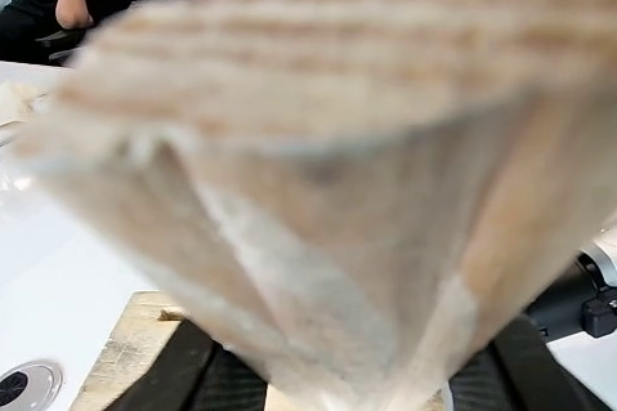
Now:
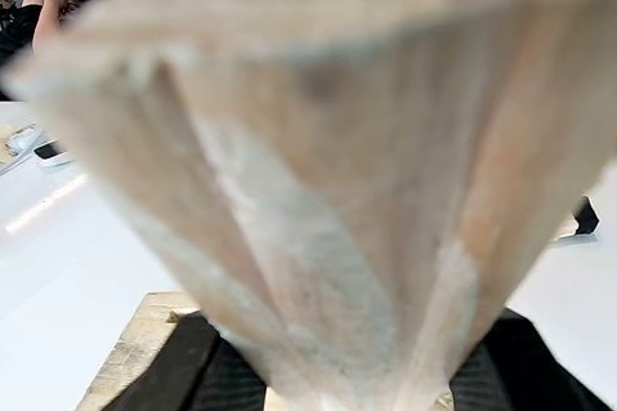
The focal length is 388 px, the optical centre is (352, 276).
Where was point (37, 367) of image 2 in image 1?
[58, 317]
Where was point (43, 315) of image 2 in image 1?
[63, 272]
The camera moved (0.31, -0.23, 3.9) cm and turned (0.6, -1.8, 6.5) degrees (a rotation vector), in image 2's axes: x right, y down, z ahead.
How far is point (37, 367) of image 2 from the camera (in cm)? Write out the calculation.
In image 1: (58, 317)
Lens distortion: small
Without the rotation = (58, 317) rotated by (-0.6, 1.8, -6.5) degrees = (83, 352)
Disparity in x = 83 − 37 = 46 px
Pixels from centre = 83 − 352 = -269 px
Depth = (focal length × move right − pixels from centre × move ahead) ÷ disparity = (388 × 0.31 − (-269) × 3.9) ÷ 46 = (120.28 − (-1049.1)) ÷ 46 = 1169.38 ÷ 46 = 25.4 cm
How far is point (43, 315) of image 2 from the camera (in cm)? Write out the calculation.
In image 1: (63, 272)
Lens distortion: small
Without the rotation = (63, 272) rotated by (-0.6, 1.8, -6.5) degrees = (83, 307)
Disparity in x = 83 − 43 = 40 px
Pixels from centre = 83 − 352 = -269 px
Depth = (focal length × move right − pixels from centre × move ahead) ÷ disparity = (388 × 0.31 − (-269) × 3.9) ÷ 40 = (120.28 − (-1049.1)) ÷ 40 = 1169.38 ÷ 40 = 29.2 cm
